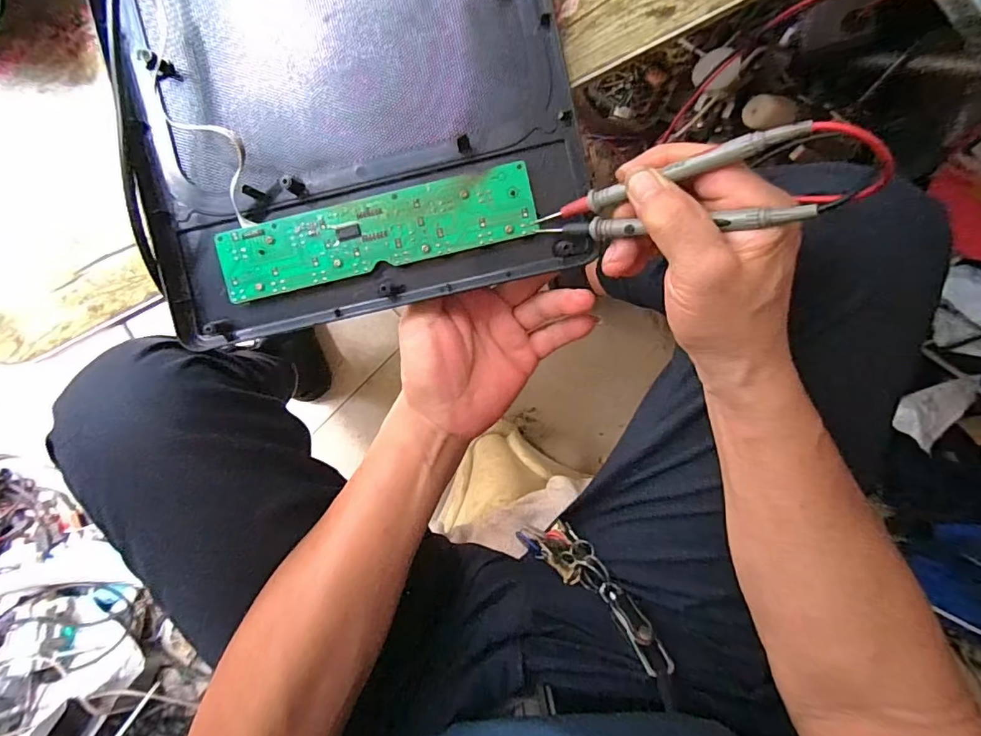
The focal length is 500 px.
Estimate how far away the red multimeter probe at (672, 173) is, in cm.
27.1
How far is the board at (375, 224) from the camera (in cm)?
32.8
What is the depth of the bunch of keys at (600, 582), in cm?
41.8
